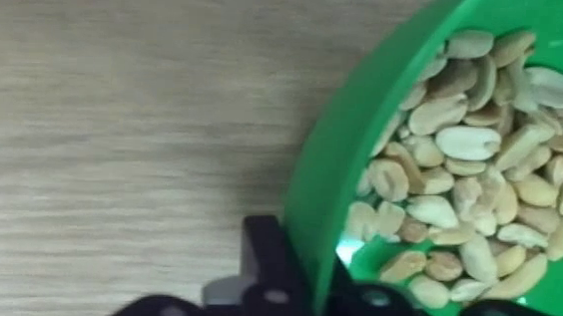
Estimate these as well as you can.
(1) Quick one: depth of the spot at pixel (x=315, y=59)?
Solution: approximately 21.8 cm
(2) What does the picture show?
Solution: A green bowl of peanuts is on a wood-grain surface, with black gripper fingers at its rim.
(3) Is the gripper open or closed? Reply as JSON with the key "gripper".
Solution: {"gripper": "closed"}
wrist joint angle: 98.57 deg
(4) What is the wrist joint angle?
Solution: The wrist joint angle is 98.57 deg.
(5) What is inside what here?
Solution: The peanuts are in the green bowl.
